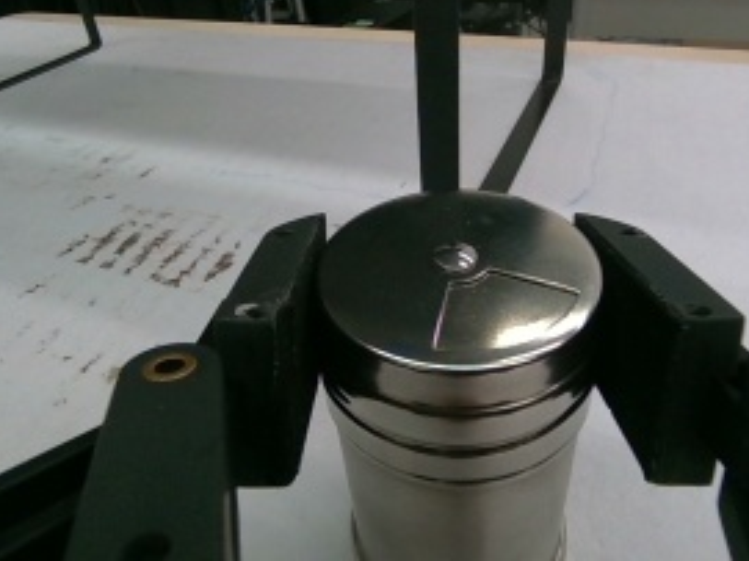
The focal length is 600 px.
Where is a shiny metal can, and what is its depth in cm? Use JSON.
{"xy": [457, 272], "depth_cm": 7.4}
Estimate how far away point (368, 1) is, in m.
2.515
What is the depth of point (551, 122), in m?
0.303
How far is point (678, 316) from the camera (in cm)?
6.7
